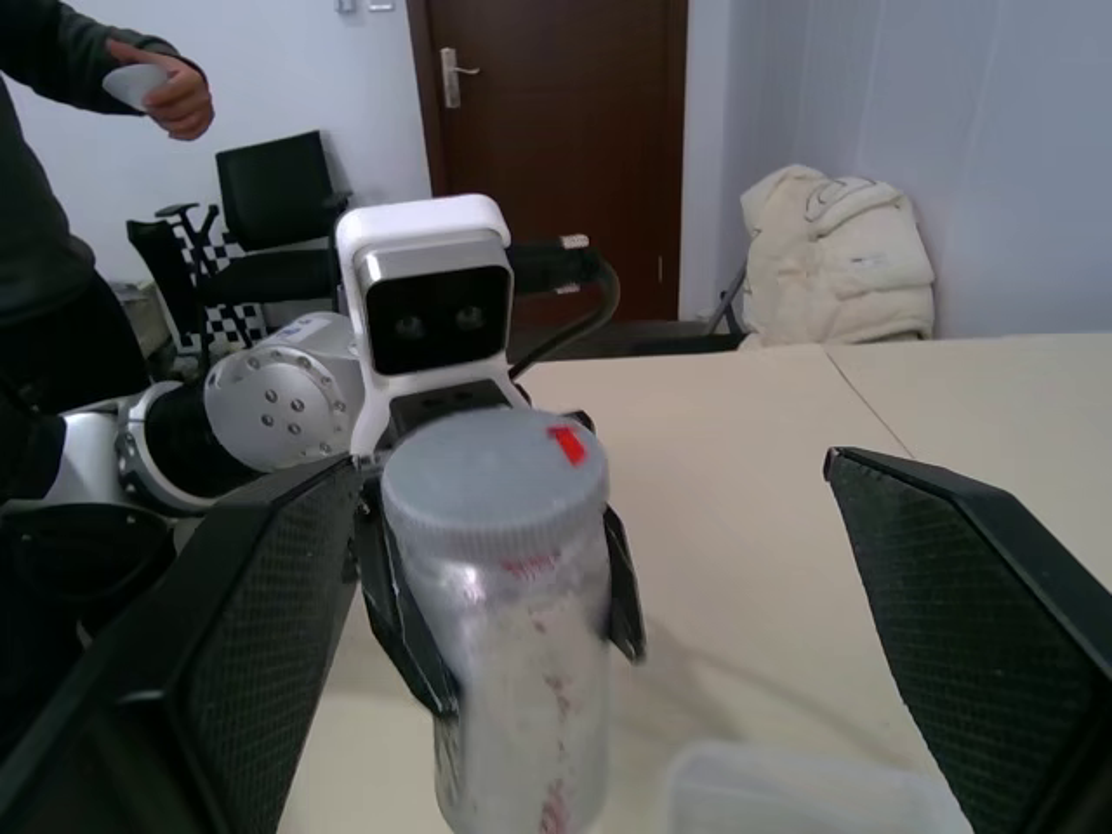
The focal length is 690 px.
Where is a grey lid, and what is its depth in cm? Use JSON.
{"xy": [499, 482], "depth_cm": 14.0}
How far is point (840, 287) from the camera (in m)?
1.021
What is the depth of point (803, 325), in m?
1.098
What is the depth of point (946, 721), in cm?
7.4
